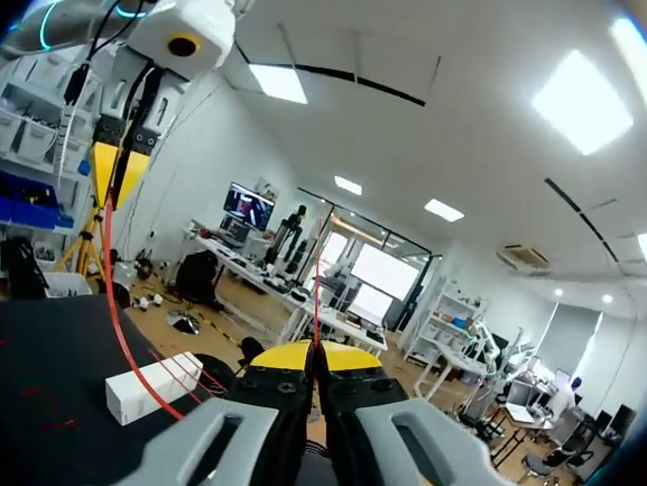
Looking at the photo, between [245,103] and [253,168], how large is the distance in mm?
1355

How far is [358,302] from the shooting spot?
91.47 inches

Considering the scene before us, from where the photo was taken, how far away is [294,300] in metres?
1.979

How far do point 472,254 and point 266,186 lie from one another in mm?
4546

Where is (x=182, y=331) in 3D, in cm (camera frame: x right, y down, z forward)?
(-128.9, 82.1, 178.0)

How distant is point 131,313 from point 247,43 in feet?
8.758

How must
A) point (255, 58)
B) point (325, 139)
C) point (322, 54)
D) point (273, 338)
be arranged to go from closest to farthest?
1. point (322, 54)
2. point (255, 58)
3. point (273, 338)
4. point (325, 139)

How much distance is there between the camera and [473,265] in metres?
4.167

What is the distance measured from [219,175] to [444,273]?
177.06 inches

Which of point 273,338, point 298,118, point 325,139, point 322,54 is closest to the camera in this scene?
point 322,54

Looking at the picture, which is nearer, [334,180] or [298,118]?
[298,118]

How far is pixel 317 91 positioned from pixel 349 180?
2.598 meters

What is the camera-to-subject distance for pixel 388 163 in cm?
301.5

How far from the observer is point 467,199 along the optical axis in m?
2.674

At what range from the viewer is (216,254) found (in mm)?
2110

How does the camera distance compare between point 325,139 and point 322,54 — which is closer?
point 322,54

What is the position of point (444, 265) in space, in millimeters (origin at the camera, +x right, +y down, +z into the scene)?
(2464, 460, 4350)

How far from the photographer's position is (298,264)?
5.945 meters

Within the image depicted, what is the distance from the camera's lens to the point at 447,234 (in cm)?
440.9

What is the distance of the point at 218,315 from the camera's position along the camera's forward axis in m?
2.430

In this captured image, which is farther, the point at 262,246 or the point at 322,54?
the point at 262,246

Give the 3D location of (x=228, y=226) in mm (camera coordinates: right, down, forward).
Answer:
(-1113, -195, 2604)

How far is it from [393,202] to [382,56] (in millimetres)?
3447
